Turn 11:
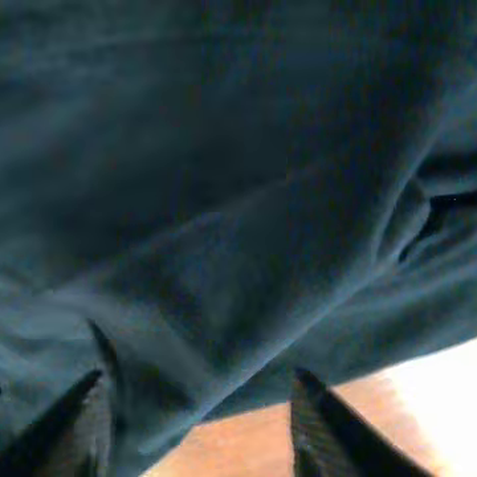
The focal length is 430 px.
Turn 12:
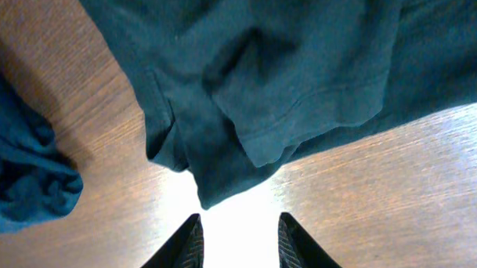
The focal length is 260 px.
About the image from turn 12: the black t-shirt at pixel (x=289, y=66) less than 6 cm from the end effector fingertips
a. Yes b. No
b. No
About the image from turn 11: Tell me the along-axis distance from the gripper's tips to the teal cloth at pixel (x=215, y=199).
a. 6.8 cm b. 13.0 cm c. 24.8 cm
a. 6.8 cm
